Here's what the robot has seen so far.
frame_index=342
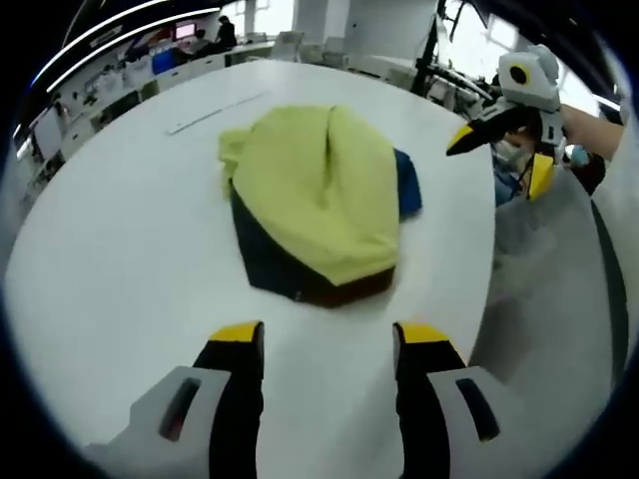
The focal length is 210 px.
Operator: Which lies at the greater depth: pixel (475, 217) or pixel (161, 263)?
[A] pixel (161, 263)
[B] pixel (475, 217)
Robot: [B] pixel (475, 217)
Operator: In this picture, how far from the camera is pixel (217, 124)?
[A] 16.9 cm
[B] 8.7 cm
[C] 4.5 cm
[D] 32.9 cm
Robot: [D] 32.9 cm
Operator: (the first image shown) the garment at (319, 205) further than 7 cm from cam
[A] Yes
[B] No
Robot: [A] Yes
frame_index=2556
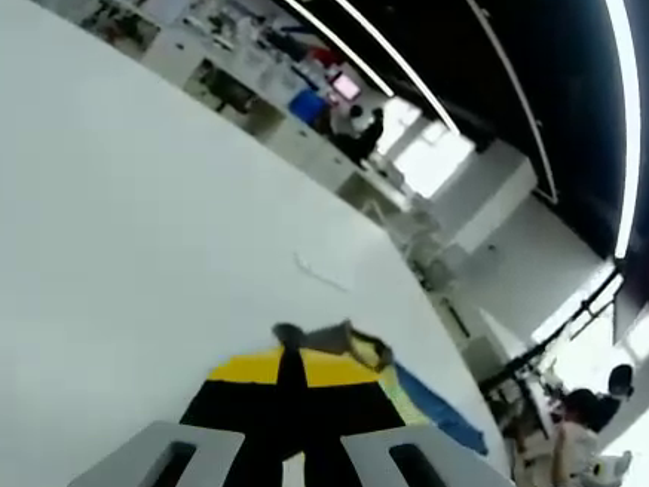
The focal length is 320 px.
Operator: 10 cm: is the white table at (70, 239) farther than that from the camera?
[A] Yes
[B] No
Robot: [A] Yes
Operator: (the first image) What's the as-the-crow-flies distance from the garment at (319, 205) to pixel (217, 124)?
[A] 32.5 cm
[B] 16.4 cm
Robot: [A] 32.5 cm
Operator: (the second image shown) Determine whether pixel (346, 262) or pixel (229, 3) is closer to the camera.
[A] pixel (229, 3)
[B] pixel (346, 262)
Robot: [B] pixel (346, 262)
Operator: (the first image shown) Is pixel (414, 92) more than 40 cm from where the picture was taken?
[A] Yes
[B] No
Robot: [A] Yes
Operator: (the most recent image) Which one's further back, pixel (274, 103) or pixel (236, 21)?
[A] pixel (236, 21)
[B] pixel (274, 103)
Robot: [A] pixel (236, 21)
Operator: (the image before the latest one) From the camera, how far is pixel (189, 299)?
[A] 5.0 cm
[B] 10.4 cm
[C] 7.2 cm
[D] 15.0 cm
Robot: [D] 15.0 cm
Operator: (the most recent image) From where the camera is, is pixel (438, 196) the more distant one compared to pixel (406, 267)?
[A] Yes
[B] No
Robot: [A] Yes
